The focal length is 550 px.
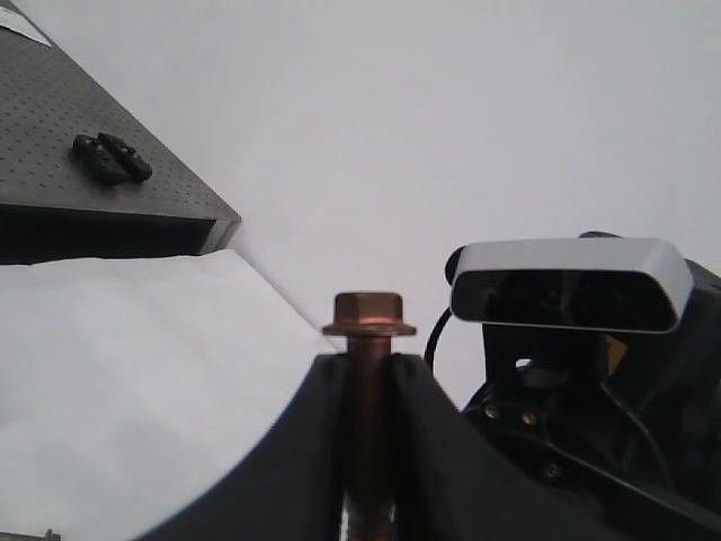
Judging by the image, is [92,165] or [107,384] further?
[92,165]

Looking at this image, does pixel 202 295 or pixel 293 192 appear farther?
pixel 293 192

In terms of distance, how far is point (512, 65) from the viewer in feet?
2.57

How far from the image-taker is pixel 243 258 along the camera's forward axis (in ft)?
3.28

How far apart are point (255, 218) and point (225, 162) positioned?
0.12 meters

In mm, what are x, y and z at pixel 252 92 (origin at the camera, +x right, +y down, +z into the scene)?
(-189, -267, 971)

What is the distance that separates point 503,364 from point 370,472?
123 mm

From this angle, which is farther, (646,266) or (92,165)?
(92,165)

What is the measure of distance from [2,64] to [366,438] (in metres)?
1.05

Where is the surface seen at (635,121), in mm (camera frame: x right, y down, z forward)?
(353, -161, 722)

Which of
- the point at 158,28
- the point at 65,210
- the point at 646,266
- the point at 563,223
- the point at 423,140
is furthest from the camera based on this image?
the point at 158,28

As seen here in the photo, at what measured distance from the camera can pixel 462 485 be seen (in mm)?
70

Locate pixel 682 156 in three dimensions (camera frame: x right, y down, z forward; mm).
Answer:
(402, -113, 704)

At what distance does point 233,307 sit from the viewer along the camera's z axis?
835 millimetres

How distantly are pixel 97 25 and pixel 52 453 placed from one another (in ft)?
3.09

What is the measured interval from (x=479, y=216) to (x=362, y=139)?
22.6 centimetres

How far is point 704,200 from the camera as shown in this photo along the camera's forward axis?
697mm

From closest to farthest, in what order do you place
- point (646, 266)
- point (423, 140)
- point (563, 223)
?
point (646, 266)
point (563, 223)
point (423, 140)

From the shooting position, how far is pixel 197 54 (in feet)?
3.35

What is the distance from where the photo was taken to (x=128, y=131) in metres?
1.01

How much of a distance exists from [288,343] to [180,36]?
60.8 cm

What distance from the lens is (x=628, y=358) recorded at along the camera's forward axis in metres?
0.20

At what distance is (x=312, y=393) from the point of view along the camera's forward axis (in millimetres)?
96
